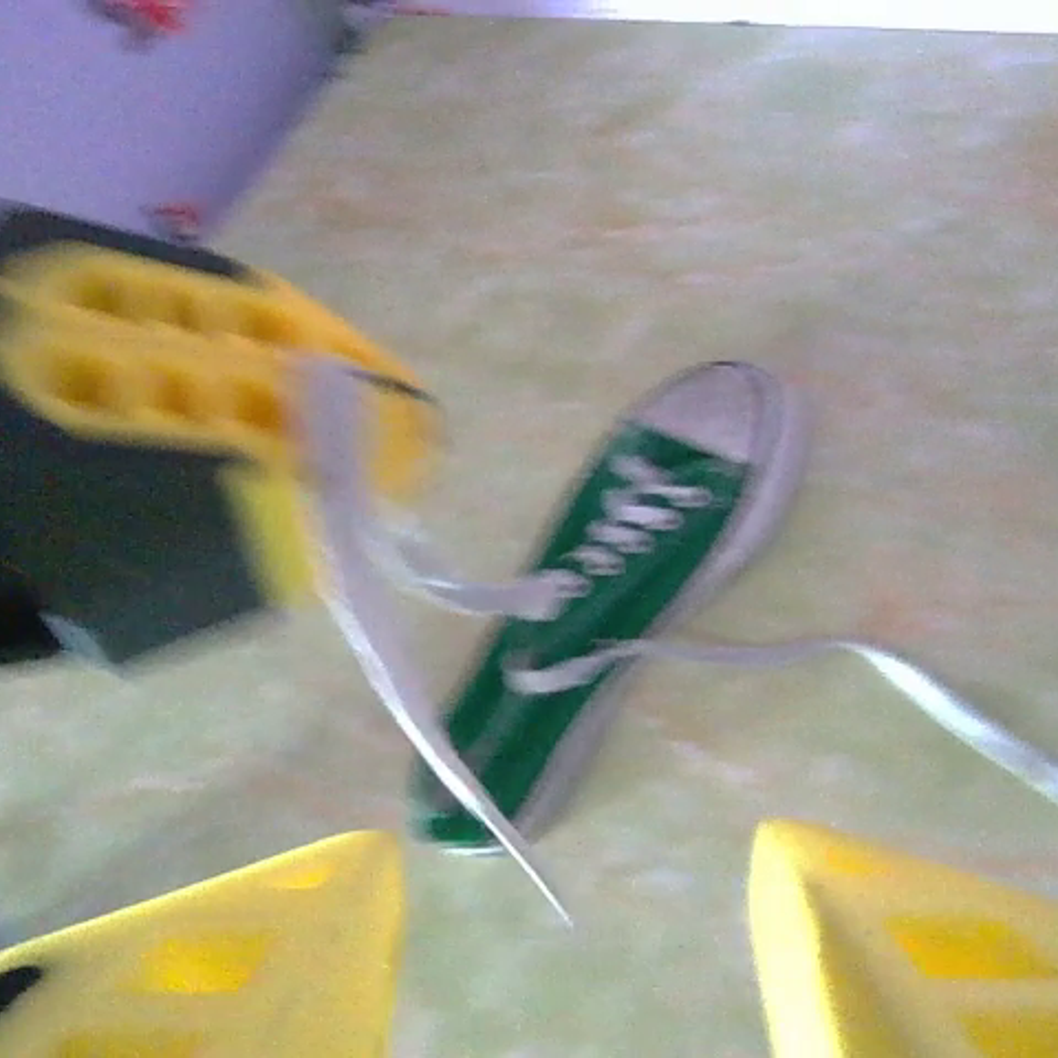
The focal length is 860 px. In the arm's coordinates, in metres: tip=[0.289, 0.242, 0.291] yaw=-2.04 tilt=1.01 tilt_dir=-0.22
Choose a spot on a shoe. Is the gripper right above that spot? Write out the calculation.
Shoe: at (620, 585)
Where the gripper would land: (847, 976)
Error right in the picture ≈ -0.064 m
Error up in the picture ≈ 0.151 m
Picture right, in the arm's axes = (cos(yaw), sin(yaw)) = (cos(-2.04), sin(-2.04)) = (-0.452, -0.892)
Picture up, in the arm's axes = (-sin(yaw), cos(yaw)) = (0.892, -0.452)
Move = error right × picture right + error up × picture up = -0.064 × (-0.452, -0.892) + 0.151 × (0.892, -0.452) = (0.164, -0.011) m
Target = tip + move = (0.289, 0.242) + (0.164, -0.011) = (0.453, 0.231) m
Distance to move = √(0.164² + (-0.011)²) = 0.164 m
Lined up (within 0.02 m)? 0.164 ≥ 0.02, so no
